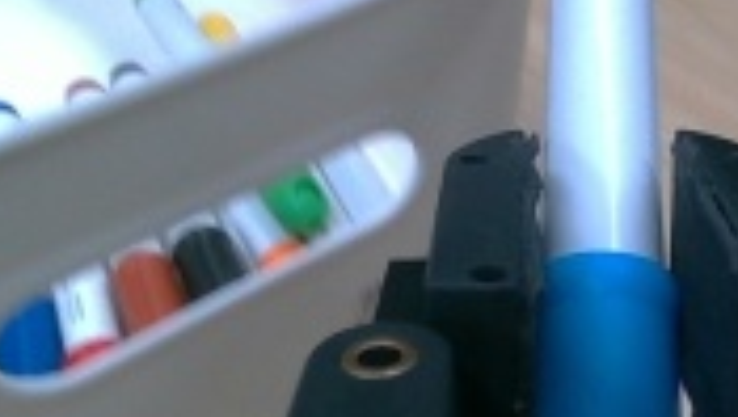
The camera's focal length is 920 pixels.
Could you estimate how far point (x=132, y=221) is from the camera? Maybe 6.2 inches.
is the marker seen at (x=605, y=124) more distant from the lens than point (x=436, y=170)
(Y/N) N
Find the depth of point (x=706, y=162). Close to 3.4 inches.
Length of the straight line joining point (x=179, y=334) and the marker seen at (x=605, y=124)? Around 4.4 inches, point to point.
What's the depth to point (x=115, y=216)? The camera is 6.0 inches from point (x=115, y=216).
